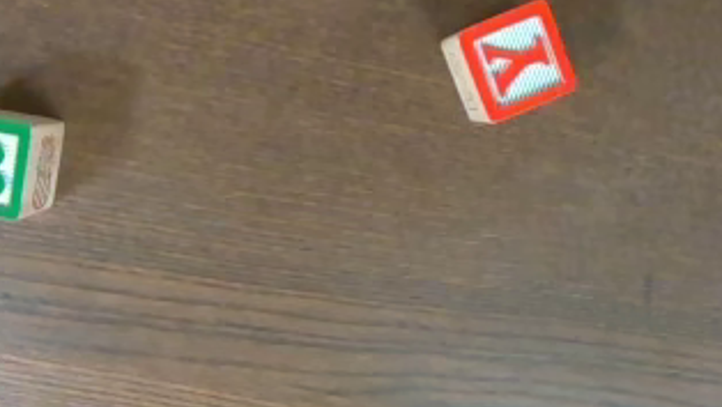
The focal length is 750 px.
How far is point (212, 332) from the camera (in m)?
0.262
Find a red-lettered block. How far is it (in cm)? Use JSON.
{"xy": [507, 60], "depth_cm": 22.9}
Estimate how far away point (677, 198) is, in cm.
26.9
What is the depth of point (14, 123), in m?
0.222
